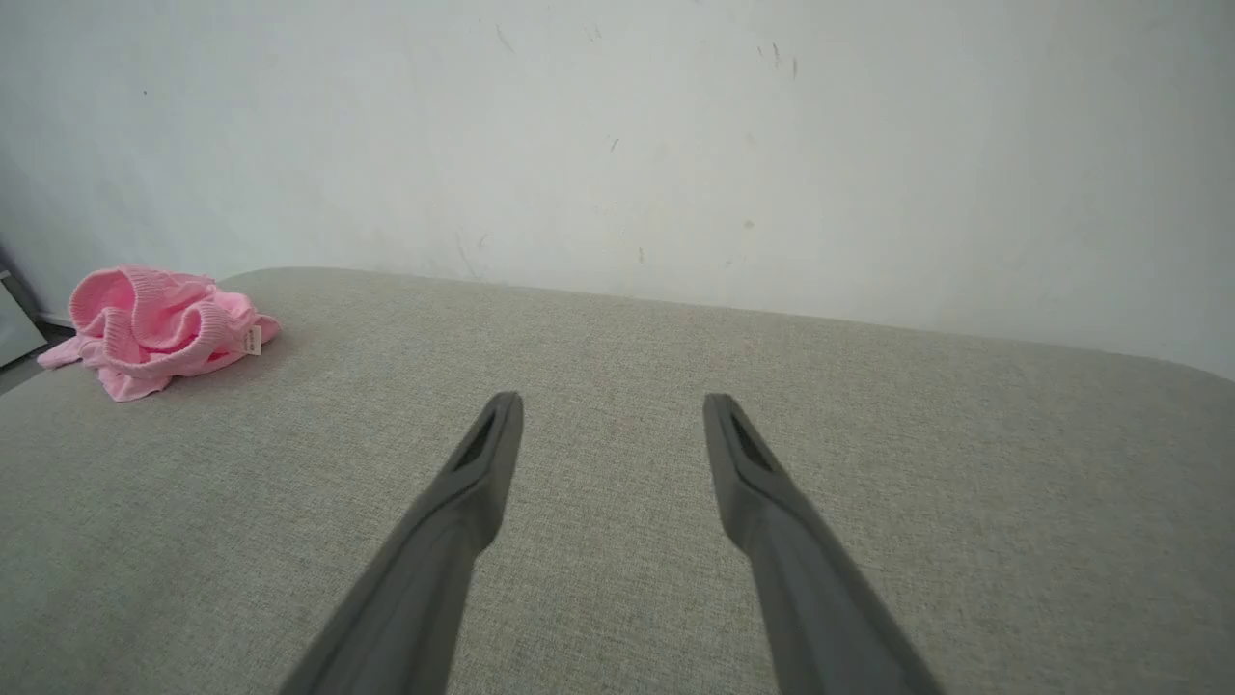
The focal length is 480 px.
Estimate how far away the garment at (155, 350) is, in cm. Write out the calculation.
True span: about 10.7 cm
Endpoints: (133, 399), (190, 275)
Apparent span = sqrt((190 - 133)^2 + (399 - 275)^2) = 136 px
Distance = focal length * true span / apparent span = 480 * 10.7 / 136 = 37.8 cm
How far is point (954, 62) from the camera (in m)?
0.39
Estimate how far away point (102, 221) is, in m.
0.93
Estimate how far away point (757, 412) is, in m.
0.30
